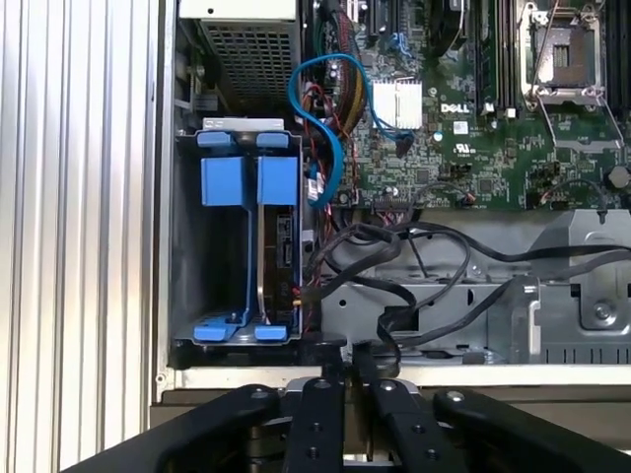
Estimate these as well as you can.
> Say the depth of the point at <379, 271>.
It's roughly 360 millimetres from the lens.
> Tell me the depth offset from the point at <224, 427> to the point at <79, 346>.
The point at <79, 346> is farther by 252 millimetres.
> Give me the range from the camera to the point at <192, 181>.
Maybe 243 millimetres.
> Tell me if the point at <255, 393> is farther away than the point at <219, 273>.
No
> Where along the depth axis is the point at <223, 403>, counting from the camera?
Roughly 108 millimetres.
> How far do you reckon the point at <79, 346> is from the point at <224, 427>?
Roughly 320 millimetres.
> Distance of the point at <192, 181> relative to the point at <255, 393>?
roughly 163 millimetres
